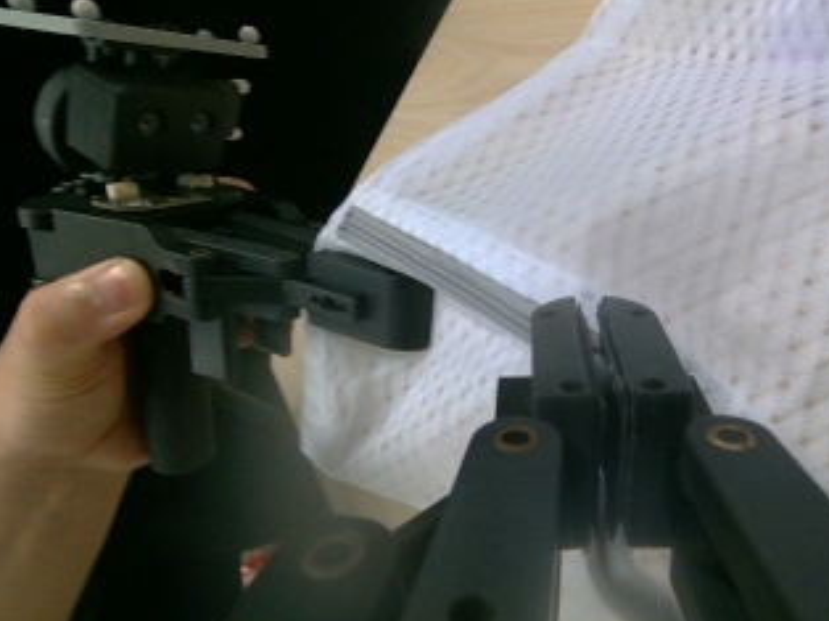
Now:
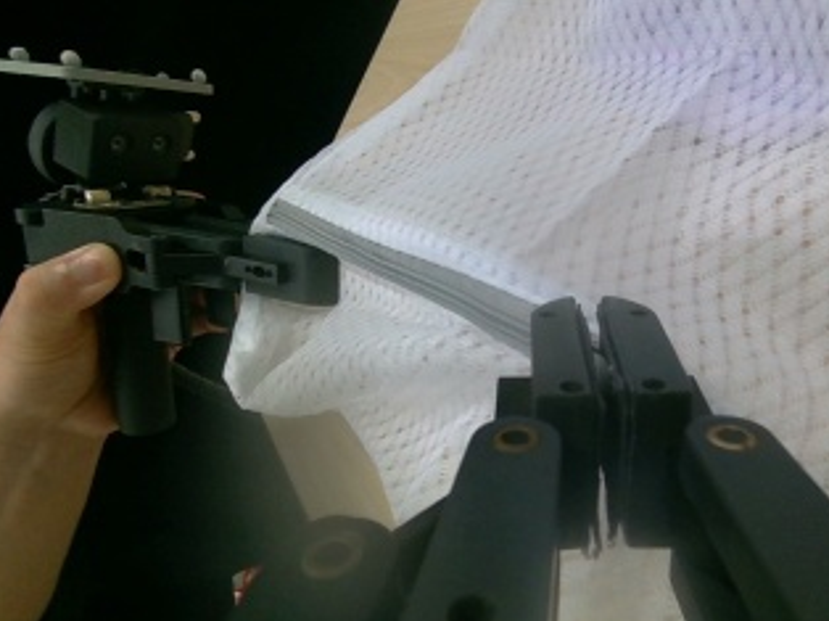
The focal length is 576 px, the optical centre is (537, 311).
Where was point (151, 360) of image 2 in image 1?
[184, 390]
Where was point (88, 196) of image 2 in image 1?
[110, 192]
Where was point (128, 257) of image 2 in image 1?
[161, 279]
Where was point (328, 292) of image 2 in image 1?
[418, 333]
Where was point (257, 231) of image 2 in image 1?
[325, 246]
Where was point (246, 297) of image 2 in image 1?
[310, 331]
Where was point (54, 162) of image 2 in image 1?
[67, 146]
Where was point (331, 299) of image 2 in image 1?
[420, 343]
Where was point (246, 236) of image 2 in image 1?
[311, 253]
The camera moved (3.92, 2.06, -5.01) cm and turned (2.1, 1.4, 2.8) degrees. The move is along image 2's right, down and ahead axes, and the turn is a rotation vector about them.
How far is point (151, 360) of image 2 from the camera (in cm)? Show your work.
In image 1: (184, 390)
Lens distortion: small
Without the rotation = (184, 390) rotated by (-2.1, -1.4, -2.8) degrees = (167, 431)
Disparity in y = 431 - 360 = 71 px
Pixels from centre = 431 - 311 = 120 px
Depth = (focal length * move down - pixels from centre * move ahead) / disparity = (576 * 2.06 - 120 * (-5.01)) / 71 = (1186.56 - (-601.2)) / 71 = 1787.76 / 71 = 25.2 cm
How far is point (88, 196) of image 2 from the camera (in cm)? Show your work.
In image 1: (110, 192)
Lens distortion: small
Without the rotation = (110, 192) rotated by (-2.1, -1.4, -2.8) degrees = (86, 233)
Disparity in y = 233 - 196 = 37 px
Pixels from centre = 233 - 311 = -78 px
Depth = (focal length * move down - pixels from centre * move ahead) / disparity = (576 * 2.06 - (-78) * (-5.01)) / 37 = (1186.56 - 390.78) / 37 = 795.78 / 37 = 21.5 cm
